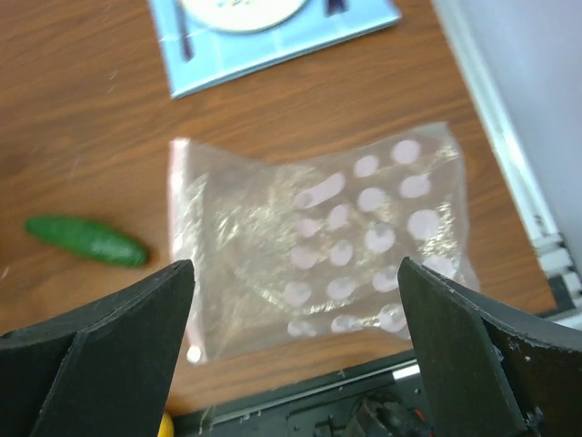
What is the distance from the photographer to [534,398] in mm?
65

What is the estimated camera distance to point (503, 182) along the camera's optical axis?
0.423m

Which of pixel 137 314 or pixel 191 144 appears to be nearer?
pixel 137 314

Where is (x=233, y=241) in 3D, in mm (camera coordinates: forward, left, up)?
(420, 76, -20)

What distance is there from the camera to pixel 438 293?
107 millimetres

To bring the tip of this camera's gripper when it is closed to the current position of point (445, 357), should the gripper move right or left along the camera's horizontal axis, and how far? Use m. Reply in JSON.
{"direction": "right", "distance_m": 0.044}

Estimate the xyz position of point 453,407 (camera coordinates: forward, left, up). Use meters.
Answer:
(0.098, -0.043, -0.051)

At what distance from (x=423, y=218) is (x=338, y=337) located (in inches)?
7.06

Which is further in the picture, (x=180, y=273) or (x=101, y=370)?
(x=180, y=273)

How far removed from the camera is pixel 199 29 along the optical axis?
48.0 centimetres

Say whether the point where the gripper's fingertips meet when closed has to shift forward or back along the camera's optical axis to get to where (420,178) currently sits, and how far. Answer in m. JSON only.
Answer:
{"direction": "forward", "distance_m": 0.177}

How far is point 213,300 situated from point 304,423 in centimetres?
17.4

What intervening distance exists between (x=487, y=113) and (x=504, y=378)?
0.444m

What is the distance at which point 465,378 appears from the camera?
0.091 meters

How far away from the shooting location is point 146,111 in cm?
47.6

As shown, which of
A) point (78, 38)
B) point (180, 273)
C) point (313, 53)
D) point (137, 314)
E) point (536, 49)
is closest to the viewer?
point (137, 314)

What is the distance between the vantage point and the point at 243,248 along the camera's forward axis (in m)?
0.420

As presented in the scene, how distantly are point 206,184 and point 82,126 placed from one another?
21.9 centimetres

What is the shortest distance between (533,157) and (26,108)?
0.678m

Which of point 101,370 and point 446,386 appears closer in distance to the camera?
point 101,370

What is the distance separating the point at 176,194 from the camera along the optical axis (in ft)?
1.286

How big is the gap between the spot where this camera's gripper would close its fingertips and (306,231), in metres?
0.249

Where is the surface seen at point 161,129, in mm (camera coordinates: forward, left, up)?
(470, 181, 125)

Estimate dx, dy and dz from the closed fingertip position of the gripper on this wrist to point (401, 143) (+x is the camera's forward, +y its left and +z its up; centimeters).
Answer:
(19.1, -10.0, 9.5)

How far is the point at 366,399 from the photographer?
0.389 m

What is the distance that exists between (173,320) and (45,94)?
0.525 meters

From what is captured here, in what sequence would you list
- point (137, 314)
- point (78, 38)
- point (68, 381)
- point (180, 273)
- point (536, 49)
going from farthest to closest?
point (78, 38)
point (536, 49)
point (180, 273)
point (137, 314)
point (68, 381)
